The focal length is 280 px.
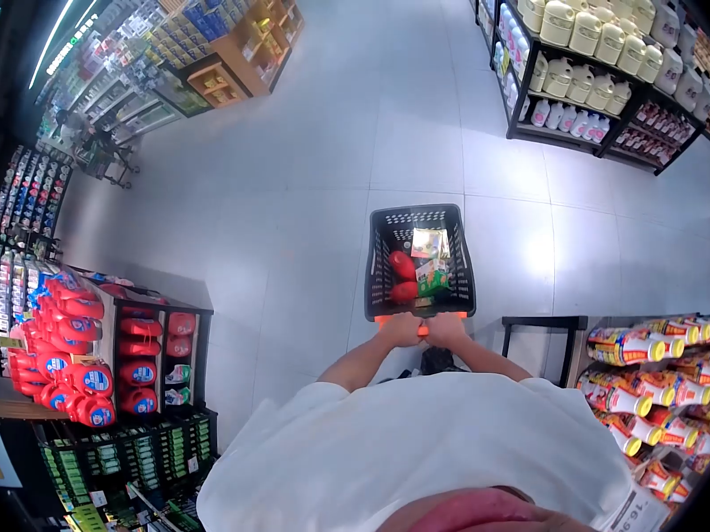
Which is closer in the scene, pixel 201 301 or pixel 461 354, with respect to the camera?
pixel 461 354

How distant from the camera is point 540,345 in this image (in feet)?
3.911

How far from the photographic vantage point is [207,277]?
1.856 meters

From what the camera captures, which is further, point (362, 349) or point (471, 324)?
point (471, 324)

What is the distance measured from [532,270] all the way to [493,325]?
1.296 ft

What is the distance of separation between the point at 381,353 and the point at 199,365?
1.736m

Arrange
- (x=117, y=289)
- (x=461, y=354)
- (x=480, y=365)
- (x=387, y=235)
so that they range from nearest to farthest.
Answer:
(x=480, y=365), (x=461, y=354), (x=387, y=235), (x=117, y=289)

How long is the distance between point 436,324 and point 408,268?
574 millimetres

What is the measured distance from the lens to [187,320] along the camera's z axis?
160.1 centimetres

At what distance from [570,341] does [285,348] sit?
59.71 inches

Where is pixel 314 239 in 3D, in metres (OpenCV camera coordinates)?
(-0.258, -0.167, 1.729)

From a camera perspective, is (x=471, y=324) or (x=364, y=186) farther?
(x=364, y=186)

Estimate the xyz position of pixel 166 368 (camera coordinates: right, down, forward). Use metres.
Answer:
(-1.220, 0.698, 1.400)

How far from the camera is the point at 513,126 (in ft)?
4.419

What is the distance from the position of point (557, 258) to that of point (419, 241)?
90.5cm

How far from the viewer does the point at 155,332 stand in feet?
4.261

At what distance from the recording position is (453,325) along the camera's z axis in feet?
2.022

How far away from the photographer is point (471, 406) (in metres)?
0.285

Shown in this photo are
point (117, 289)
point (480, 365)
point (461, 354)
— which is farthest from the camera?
point (117, 289)

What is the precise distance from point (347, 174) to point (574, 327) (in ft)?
5.068

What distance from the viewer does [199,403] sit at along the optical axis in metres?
1.658

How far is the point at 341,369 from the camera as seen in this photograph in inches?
17.55

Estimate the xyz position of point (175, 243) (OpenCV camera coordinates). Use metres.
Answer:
(-1.548, -0.172, 2.010)
